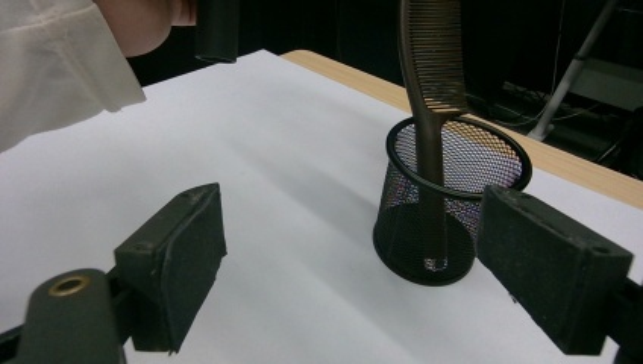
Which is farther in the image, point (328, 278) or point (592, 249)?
point (328, 278)

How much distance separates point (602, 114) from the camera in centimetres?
163.2

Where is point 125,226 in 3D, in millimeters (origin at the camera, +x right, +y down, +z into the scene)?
(-168, 39, 282)

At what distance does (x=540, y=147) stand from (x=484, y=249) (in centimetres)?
40.7

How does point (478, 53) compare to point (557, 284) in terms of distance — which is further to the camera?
point (478, 53)

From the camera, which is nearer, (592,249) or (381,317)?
(592,249)

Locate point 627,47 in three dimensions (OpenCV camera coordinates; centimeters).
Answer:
(134.2, -58.6, 143.9)

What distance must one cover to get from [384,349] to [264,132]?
270mm

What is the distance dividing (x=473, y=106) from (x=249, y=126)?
1.64 metres

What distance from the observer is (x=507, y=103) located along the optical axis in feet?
5.76

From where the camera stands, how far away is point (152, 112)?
419mm

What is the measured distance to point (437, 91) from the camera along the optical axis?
9.02 inches

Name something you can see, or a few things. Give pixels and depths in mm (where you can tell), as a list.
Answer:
- brown comb [431,69]: 227 mm
- mesh cup [454,205]

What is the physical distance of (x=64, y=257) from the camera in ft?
0.84

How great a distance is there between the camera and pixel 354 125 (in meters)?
0.41

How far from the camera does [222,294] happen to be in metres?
0.24

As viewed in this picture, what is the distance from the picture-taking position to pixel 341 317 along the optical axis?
22.7 cm

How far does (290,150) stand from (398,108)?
0.20 metres
